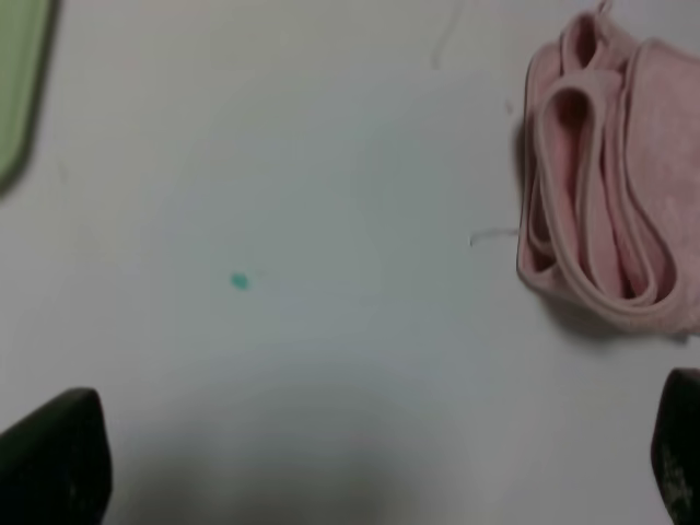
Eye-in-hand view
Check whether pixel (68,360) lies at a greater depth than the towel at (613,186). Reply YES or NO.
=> NO
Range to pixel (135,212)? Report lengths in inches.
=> ~11.4 in
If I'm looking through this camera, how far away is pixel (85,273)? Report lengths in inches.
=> ~10.9 in
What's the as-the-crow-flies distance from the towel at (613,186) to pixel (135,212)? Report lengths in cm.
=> ~24.6 cm
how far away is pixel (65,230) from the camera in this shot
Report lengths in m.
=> ~0.275 m
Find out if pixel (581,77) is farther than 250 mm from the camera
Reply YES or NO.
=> YES
